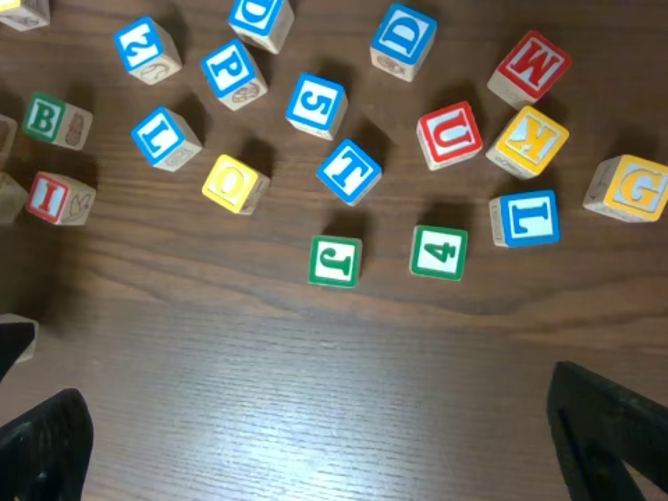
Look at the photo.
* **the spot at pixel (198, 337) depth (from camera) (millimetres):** 328
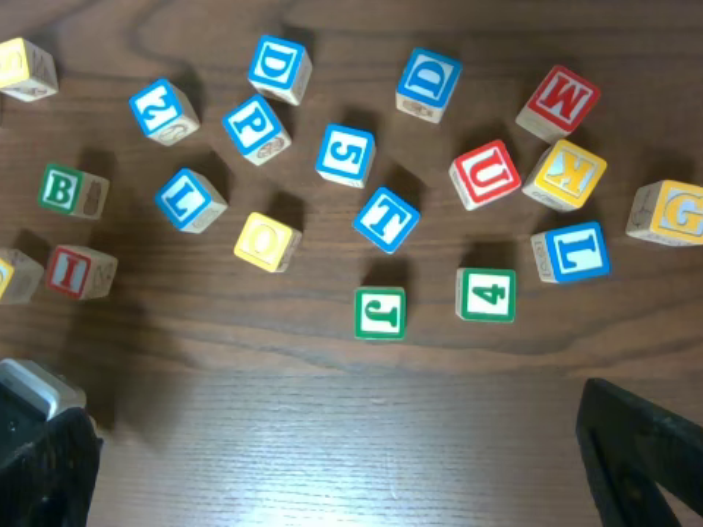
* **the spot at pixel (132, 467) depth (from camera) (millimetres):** 333
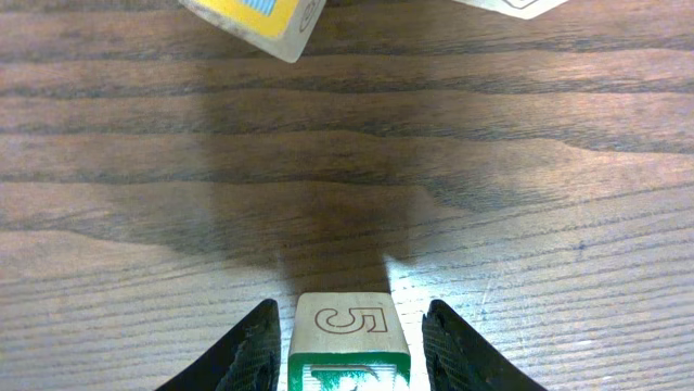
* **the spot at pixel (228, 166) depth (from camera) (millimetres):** 103
